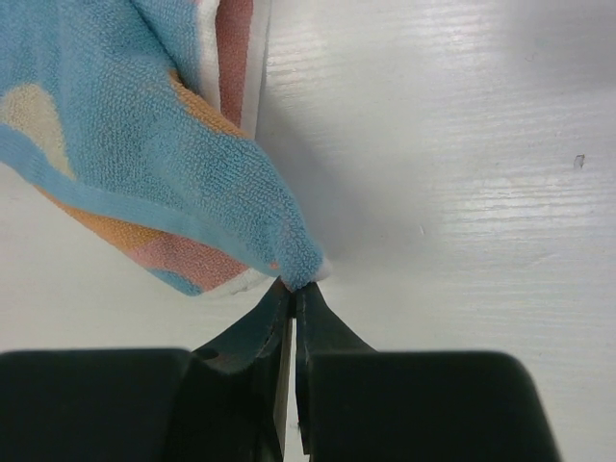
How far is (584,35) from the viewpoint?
4.90 inches

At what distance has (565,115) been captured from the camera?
13.4 cm

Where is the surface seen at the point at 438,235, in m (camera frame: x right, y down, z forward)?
(0.054, 0.000, 0.158)

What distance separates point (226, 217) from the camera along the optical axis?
0.13 m

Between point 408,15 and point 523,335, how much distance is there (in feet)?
0.46

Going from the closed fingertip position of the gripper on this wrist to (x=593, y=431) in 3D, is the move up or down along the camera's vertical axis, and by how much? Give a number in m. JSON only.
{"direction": "down", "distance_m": 0.076}

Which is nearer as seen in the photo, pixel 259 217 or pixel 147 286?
pixel 259 217

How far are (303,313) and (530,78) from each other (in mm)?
115

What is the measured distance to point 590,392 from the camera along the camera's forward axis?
0.567 ft

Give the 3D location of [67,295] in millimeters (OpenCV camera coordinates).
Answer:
(-135, 33, 209)

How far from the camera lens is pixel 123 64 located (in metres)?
0.13

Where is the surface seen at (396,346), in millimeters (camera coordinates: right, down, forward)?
(42, 54, 183)

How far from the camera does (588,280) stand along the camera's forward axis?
6.04 inches

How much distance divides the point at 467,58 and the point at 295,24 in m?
0.06

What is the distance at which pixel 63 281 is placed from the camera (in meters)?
0.21

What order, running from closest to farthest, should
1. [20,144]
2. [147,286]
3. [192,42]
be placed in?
1. [192,42]
2. [20,144]
3. [147,286]

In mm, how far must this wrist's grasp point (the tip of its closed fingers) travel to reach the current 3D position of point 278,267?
19

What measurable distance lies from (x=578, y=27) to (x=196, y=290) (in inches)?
6.96

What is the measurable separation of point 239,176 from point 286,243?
0.03 metres

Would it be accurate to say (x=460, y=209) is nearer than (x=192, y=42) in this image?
No

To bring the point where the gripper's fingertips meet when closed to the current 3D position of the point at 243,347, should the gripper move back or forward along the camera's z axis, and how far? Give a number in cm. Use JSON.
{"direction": "back", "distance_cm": 7.1}

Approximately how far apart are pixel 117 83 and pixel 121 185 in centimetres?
3.7

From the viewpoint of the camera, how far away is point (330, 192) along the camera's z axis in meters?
0.16

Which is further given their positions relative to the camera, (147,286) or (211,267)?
(147,286)

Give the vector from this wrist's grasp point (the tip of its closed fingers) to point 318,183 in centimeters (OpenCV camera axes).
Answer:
(0.9, -4.1, 1.0)

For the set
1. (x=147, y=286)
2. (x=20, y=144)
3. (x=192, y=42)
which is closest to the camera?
(x=192, y=42)

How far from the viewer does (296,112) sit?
15.0 centimetres
